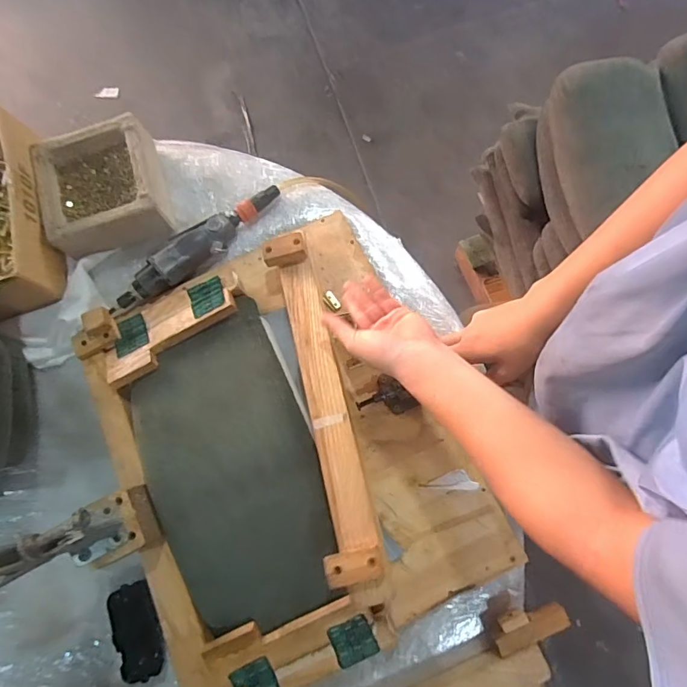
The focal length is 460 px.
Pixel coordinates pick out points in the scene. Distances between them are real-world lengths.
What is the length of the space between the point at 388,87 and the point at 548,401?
5.241ft

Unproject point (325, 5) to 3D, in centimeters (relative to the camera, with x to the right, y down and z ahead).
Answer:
(-6.7, -128.4, 176.4)

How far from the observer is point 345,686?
57.6 centimetres

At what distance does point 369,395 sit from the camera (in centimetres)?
62.6

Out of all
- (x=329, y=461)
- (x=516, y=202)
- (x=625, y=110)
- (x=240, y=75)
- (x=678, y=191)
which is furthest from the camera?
(x=240, y=75)

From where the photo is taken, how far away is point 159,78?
6.148ft

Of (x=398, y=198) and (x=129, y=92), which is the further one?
(x=129, y=92)

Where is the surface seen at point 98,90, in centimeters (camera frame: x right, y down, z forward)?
(-93.2, -96.2, 176.9)

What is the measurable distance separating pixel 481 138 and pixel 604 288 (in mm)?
1560

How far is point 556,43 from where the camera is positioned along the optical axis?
1776 mm

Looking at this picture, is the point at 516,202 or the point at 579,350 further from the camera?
the point at 516,202

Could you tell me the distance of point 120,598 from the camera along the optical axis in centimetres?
59.0

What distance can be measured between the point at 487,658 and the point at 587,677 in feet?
3.386

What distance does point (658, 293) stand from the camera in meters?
0.297

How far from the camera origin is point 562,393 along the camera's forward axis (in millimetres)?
431

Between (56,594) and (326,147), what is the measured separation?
4.953ft

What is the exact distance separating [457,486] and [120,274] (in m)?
0.579

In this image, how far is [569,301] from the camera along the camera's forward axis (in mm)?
475

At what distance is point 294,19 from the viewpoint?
5.861 ft

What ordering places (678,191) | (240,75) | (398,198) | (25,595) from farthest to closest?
(240,75)
(398,198)
(25,595)
(678,191)

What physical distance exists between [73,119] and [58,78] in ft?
0.522

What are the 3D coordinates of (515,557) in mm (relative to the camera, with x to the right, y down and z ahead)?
(211, 262, 570)

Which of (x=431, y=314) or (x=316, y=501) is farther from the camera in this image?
(x=431, y=314)
